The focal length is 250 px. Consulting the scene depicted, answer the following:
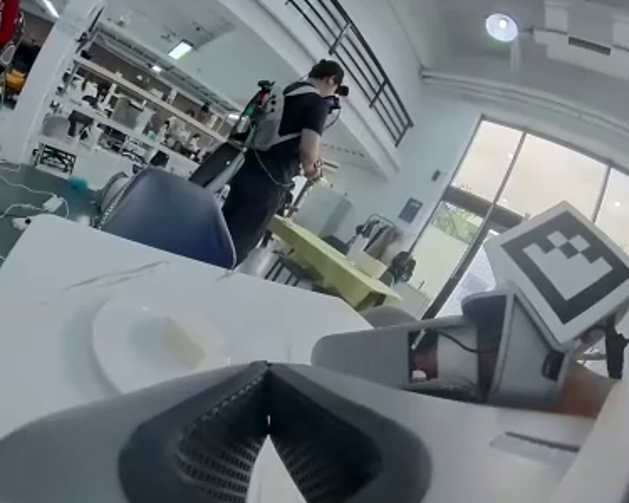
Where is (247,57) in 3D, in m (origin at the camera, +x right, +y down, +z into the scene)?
(-0.823, -2.641, 2.841)

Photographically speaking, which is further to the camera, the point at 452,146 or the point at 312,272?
the point at 452,146

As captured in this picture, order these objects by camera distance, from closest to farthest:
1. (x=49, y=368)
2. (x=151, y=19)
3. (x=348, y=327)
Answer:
(x=49, y=368), (x=348, y=327), (x=151, y=19)

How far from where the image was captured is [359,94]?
3.363 meters

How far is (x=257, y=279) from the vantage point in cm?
46.7

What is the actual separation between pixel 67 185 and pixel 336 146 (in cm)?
465.9

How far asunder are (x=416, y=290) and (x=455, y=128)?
313.7 centimetres

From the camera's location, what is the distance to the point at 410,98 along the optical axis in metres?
4.451

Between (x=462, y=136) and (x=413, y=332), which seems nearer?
(x=413, y=332)

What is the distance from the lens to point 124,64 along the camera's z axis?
148.47 inches

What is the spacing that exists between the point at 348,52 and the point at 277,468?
4.202 meters

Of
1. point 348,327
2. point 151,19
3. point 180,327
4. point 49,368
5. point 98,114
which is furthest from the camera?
point 151,19

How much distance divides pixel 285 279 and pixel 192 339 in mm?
2327

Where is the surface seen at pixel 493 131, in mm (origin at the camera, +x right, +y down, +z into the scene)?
(3405, -2156, 4097)

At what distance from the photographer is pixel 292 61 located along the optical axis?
247.6cm

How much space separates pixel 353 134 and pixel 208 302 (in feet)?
13.042

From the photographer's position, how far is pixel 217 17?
7.424ft

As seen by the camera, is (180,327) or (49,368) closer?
(49,368)

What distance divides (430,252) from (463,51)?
4.057 meters

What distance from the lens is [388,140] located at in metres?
4.222

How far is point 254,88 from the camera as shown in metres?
3.901

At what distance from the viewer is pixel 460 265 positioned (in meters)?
4.078

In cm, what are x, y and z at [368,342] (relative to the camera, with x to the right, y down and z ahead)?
(3.2, 5.4, 14.8)
